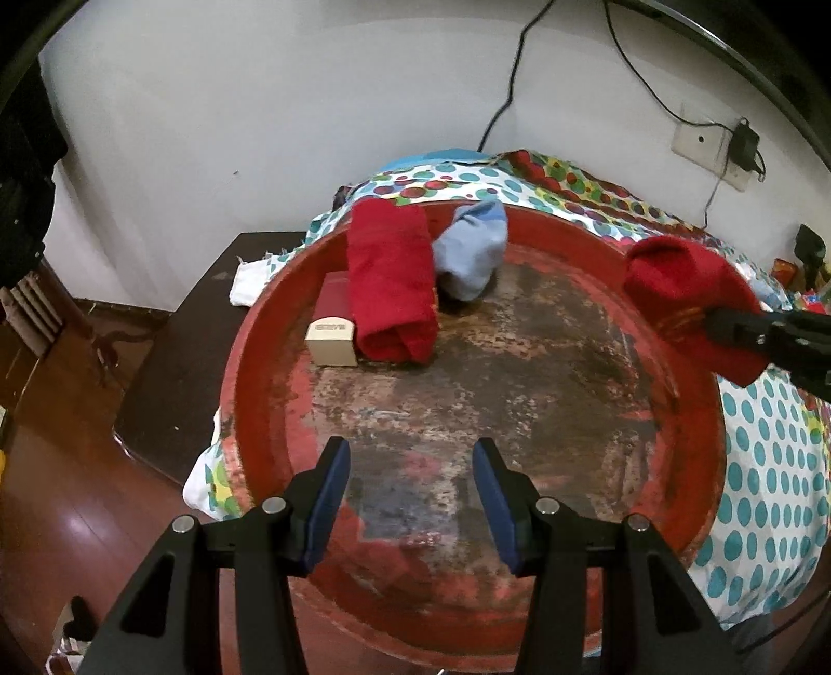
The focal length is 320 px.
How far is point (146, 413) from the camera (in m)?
0.340
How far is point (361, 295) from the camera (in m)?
0.179
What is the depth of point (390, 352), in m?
0.187
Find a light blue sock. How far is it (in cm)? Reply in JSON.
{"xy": [470, 255], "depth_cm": 20.0}
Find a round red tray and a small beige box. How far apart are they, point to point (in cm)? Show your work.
Round red tray: pixel (265, 374), depth ≈ 18.6 cm
Small beige box: pixel (333, 343), depth ≈ 18.2 cm
Difference across the image ≈ 4.9 cm
Depth difference = 18.6 − 18.2 = 0.4 cm
Straight-line distance = √(difference across the image² + depth difference²) = √(4.9² + 0.4²) = 4.9 cm
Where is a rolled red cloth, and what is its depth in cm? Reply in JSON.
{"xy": [392, 281], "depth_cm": 17.3}
